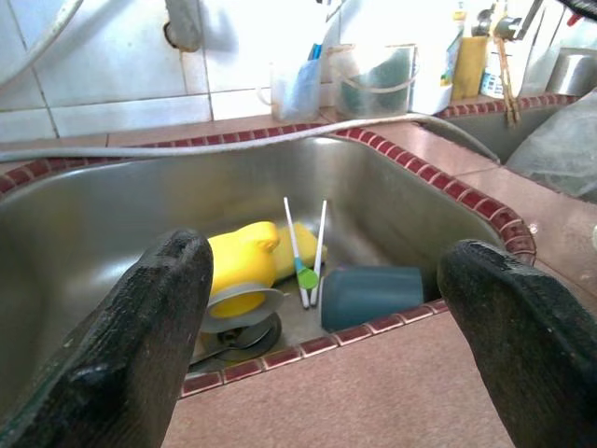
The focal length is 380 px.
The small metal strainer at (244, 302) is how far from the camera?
Looks like 0.391 meters.
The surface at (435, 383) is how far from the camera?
Looks like 0.171 meters.
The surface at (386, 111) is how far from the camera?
Looks like 0.484 meters.
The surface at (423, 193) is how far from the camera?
Looks like 0.381 meters.
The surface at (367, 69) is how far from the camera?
Looks like 0.455 meters.
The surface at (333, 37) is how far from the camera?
Looks like 0.531 meters.
